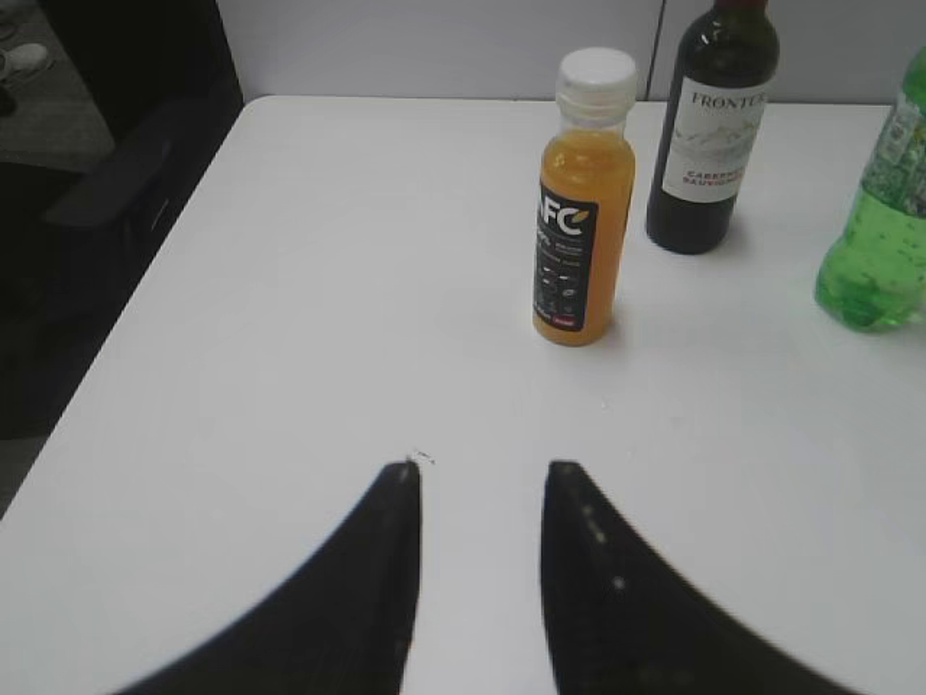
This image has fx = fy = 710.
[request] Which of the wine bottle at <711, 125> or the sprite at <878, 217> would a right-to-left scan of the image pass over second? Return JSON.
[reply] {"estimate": "the wine bottle"}
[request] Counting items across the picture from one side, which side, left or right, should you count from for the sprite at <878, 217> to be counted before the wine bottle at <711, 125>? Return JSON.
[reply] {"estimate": "right"}
